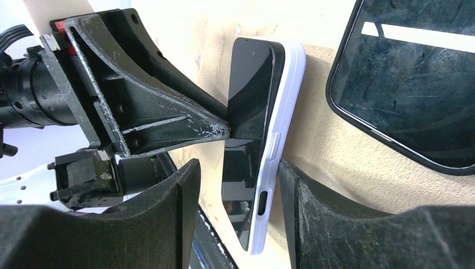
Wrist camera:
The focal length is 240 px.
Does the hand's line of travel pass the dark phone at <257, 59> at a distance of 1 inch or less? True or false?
False
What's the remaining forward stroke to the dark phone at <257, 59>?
I'd say 43 millimetres.
